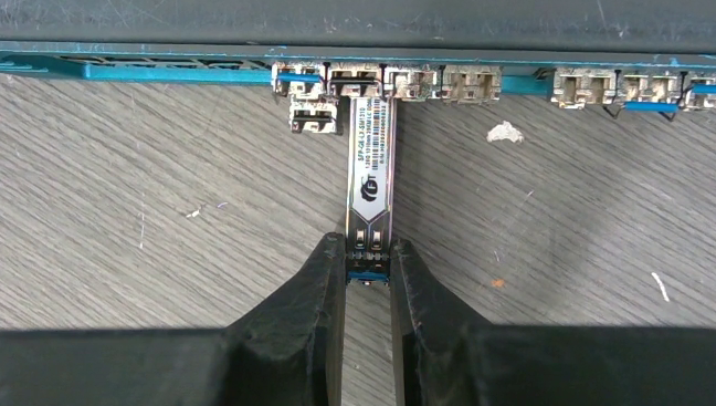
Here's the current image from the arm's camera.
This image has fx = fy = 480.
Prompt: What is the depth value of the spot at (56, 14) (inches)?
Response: 4.6 in

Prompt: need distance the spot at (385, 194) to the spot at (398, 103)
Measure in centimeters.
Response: 3.0 cm

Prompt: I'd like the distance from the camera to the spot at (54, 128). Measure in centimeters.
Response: 17.0 cm

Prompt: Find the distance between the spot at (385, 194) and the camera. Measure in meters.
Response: 0.137 m

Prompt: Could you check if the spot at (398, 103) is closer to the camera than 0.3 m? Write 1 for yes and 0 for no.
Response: 1

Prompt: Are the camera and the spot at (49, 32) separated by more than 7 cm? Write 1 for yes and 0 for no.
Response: 1

